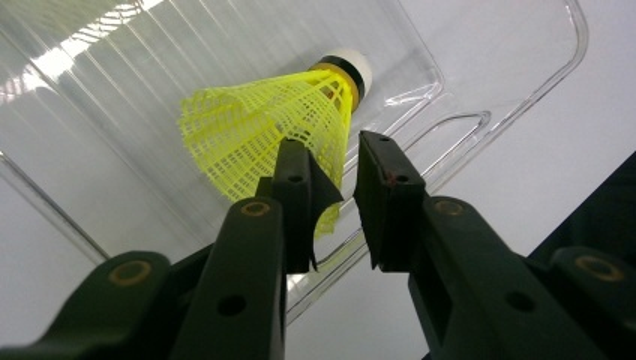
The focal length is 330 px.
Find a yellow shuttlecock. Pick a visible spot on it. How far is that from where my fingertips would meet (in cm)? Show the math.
Where the fingertips would meet: at (332, 166), depth ~ 10.8 cm
Yellow shuttlecock: at (297, 107), depth ~ 11.8 cm
Ahead = object depth - fingertip depth = 11.8 - 10.8 = 1.0 cm
Right of the fingertips ~ -1.2 cm
Down from the fingertips ~ -2.2 cm
Straight-line distance = sqrt(ahead**2 + right**2 + down**2) = sqrt(1.0**2 + (-1.2)**2 + (-2.2)**2) = 2.7 cm
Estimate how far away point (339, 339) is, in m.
0.182
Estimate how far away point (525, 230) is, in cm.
21.0
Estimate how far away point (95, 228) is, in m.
0.144
